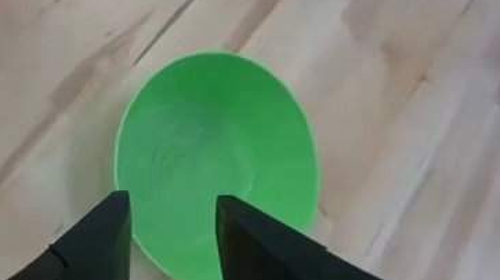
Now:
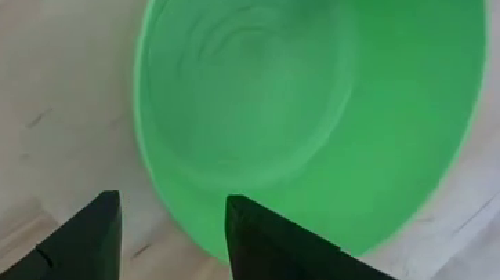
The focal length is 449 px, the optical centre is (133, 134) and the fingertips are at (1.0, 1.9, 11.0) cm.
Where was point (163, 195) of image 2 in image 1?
[146, 257]
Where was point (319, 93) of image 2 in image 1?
[234, 182]
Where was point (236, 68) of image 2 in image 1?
[178, 175]
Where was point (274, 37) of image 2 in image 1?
[196, 154]
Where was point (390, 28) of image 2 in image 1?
[258, 136]
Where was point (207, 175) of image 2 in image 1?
[178, 243]
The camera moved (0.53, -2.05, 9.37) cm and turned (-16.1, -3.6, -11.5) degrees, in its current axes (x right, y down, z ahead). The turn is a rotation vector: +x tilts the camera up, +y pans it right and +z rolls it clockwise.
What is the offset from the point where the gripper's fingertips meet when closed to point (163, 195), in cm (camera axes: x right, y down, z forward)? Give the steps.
In image 1: (146, 257)
Lens distortion: small
Corrected for the turn = (146, 257) rotated by (16.1, 3.6, 11.5) degrees = (162, 132)
Parallax in y = 132 - 195 = -63 px
Pixels from centre = 132 - 134 = -2 px
Depth = (focal length * move down - pixels from centre * move ahead) / parallax = (449 * (-2.05) - (-2) * 9.37) / (-63) = (-920.45 - (-18.74)) / (-63) = -901.71 / (-63) = 14.3 cm
Right of the camera = (x - centre x) * depth / focal length = (163 - 133) * 14.3 / 449 = 1.0 cm
Down from the camera = (y - centre y) * depth / focal length = (195 - 134) * 14.3 / 449 = 1.9 cm
From the fingertips = (right, down, depth) - fingertips = (1.0, 1.9, 14.3) - (1.0, 1.9, 11.0) = (0.0, 0.0, 3.3) cm
Would the fingertips close on that exact spot? no
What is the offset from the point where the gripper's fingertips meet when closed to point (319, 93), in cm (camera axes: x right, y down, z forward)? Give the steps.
In image 1: (234, 182)
Lens distortion: small
Corrected for the turn = (234, 182) rotated by (16.1, 3.6, 11.5) degrees = (265, 78)
Parallax in x = 265 - 319 = -54 px
Pixels from centre = 265 - 133 = 132 px
Depth = (focal length * move right - pixels from centre * move ahead) / parallax = (449 * 0.53 - 132 * 9.37) / (-54) = (237.97 - 1236.84) / (-54) = -998.87 / (-54) = 18.5 cm
Right of the camera = (x - centre x) * depth / focal length = (319 - 133) * 18.5 / 449 = 7.7 cm
Down from the camera = (y - centre y) * depth / focal length = (93 - 134) * 18.5 / 449 = -1.7 cm
From the fingertips = (right, down, depth) - fingertips = (7.7, -1.7, 18.5) - (1.0, 1.9, 11.0) = (6.7, -3.6, 7.5) cm
Would the fingertips close on that exact spot? no
